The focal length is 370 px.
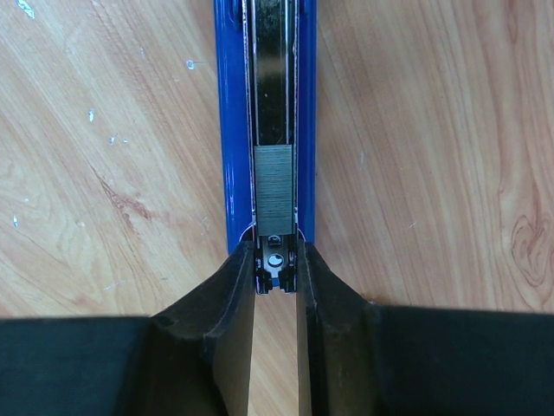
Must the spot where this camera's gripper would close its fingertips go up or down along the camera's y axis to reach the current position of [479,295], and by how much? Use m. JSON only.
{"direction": "down", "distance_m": 0.028}

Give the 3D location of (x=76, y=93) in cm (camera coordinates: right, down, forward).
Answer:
(-7.0, -4.0, 12.8)

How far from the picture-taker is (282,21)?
104 mm

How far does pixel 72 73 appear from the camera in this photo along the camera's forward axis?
0.125m

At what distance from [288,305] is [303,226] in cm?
5.5

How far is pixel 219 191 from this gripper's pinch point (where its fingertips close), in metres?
0.029

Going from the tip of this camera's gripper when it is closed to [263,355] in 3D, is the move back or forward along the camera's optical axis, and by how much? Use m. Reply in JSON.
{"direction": "forward", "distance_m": 0.041}

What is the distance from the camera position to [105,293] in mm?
163

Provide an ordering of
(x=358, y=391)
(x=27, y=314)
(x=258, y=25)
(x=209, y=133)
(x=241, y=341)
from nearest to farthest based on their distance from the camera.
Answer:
1. (x=358, y=391)
2. (x=241, y=341)
3. (x=258, y=25)
4. (x=209, y=133)
5. (x=27, y=314)

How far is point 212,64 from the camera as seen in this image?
0.130 metres

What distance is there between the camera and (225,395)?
6.3 centimetres

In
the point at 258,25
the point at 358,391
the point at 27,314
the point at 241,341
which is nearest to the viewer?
the point at 358,391

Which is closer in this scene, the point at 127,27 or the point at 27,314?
the point at 127,27

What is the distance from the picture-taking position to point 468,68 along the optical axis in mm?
141

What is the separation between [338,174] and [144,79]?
82mm

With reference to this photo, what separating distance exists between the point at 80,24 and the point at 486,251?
7.65 inches

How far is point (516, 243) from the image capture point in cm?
18.0

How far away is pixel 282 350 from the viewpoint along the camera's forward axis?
190 mm

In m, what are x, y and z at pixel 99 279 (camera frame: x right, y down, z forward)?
(-0.077, 0.031, 0.160)

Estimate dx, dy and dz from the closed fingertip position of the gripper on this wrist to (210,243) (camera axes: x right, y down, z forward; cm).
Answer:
(-2.1, -0.2, 1.0)

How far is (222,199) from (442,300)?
0.124m

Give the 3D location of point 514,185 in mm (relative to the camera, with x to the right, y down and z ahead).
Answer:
(106, -10, 166)

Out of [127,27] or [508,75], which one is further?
[508,75]

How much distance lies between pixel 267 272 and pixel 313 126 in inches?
2.18

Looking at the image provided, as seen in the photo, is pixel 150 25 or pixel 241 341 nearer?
pixel 241 341

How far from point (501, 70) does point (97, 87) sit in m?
0.151

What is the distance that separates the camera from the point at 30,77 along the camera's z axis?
124 mm
